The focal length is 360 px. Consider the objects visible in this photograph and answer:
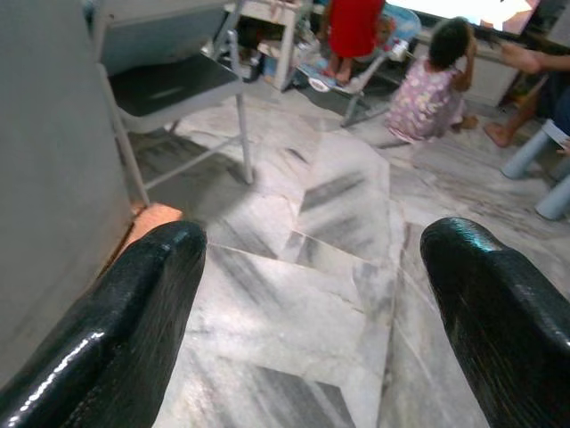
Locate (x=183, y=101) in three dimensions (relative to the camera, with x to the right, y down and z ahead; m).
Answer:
(-0.253, -0.271, 0.885)

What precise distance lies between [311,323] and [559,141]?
1.220 m

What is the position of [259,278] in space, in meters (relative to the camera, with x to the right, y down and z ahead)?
(-0.074, 0.190, 1.020)

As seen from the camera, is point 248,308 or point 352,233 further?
point 352,233

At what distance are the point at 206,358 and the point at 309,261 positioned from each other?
403mm

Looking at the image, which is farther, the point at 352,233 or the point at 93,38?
the point at 352,233

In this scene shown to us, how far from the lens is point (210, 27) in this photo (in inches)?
37.08

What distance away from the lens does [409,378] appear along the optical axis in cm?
88.9

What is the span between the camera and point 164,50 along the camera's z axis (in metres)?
0.910

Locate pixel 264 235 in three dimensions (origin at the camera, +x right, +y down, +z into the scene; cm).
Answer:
(-6.5, 7.7, 113.5)

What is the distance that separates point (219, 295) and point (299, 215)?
0.403 metres

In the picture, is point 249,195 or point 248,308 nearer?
point 248,308

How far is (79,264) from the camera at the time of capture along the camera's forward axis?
0.631m

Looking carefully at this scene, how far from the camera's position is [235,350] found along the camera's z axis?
0.869 meters

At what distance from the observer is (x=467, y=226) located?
0.091m

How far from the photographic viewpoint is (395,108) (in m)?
1.648

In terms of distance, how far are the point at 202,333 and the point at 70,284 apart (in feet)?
1.174

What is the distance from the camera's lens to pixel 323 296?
1.011 metres

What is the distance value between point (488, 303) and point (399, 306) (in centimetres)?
102.8

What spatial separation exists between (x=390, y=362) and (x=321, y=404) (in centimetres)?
21.4

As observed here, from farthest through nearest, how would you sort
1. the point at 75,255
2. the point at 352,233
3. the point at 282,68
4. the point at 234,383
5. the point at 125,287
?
1. the point at 282,68
2. the point at 352,233
3. the point at 234,383
4. the point at 75,255
5. the point at 125,287

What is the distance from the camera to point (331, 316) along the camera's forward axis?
973 mm

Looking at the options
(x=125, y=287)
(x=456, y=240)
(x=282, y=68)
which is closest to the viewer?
(x=125, y=287)
